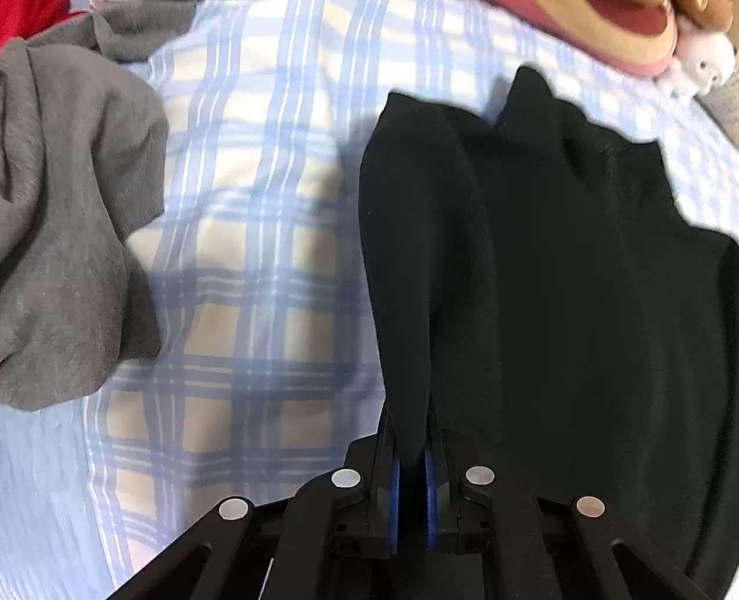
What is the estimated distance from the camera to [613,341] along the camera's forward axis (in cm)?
19.7

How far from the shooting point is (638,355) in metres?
0.194

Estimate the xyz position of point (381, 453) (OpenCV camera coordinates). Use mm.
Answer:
(2, 39, 85)

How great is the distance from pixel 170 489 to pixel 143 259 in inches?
5.62

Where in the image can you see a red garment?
[16,25]

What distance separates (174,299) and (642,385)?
31.2 centimetres

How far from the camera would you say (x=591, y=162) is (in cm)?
22.9

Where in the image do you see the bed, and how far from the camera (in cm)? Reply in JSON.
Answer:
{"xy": [259, 206], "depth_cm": 21.3}

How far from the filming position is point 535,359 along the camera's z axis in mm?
192

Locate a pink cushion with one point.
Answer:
(568,13)

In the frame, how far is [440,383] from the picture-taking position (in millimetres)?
153

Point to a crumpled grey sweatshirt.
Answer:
(42, 241)

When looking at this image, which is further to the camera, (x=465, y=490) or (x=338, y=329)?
(x=338, y=329)

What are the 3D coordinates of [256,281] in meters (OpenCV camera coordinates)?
(-0.068, -0.011, 0.208)

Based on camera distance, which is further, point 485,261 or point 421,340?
point 485,261

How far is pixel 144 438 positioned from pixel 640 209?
0.419 m

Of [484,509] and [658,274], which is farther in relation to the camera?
[658,274]

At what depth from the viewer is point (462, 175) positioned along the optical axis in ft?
0.550

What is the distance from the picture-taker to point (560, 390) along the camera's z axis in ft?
0.612

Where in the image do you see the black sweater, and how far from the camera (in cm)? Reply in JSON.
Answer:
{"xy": [563, 276], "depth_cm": 20.7}

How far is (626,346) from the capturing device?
19.6 centimetres

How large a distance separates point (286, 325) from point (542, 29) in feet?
1.383
